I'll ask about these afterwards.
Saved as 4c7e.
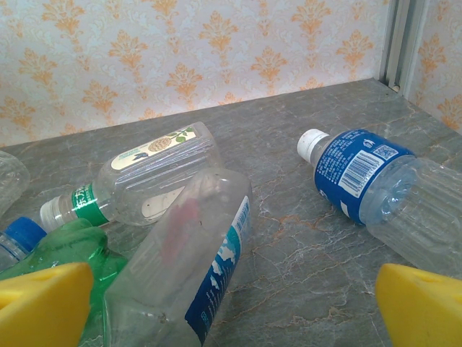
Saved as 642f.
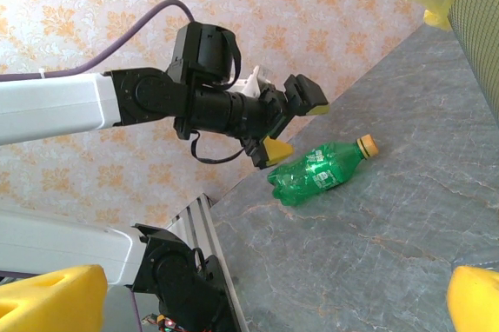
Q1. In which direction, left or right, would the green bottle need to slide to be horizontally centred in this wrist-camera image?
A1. left

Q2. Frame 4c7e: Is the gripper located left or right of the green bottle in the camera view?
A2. right

